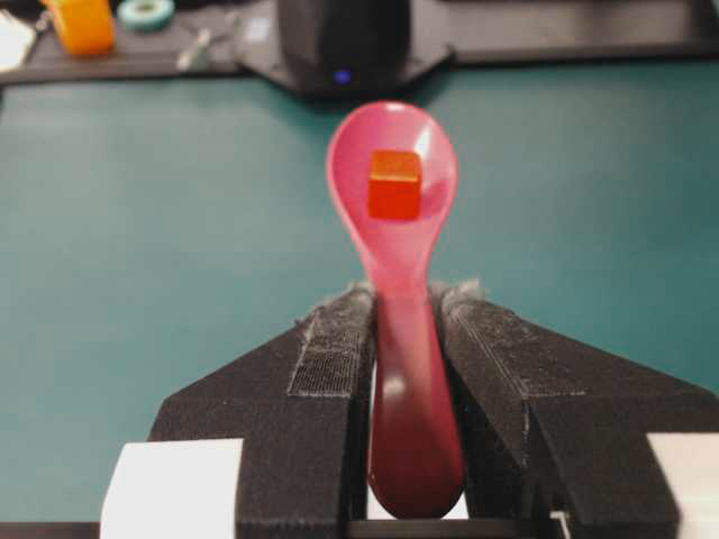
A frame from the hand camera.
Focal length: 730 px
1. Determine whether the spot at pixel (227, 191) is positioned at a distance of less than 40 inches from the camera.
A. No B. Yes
B
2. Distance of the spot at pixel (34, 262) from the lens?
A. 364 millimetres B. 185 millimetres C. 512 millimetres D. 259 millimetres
C
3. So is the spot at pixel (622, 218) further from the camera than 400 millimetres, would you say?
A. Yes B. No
A
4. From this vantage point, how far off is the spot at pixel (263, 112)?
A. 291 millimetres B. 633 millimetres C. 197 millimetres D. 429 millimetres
B
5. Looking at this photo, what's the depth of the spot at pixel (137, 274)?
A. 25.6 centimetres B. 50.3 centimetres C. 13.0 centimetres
B
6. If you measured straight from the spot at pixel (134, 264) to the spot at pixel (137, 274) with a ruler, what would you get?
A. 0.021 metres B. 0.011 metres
B
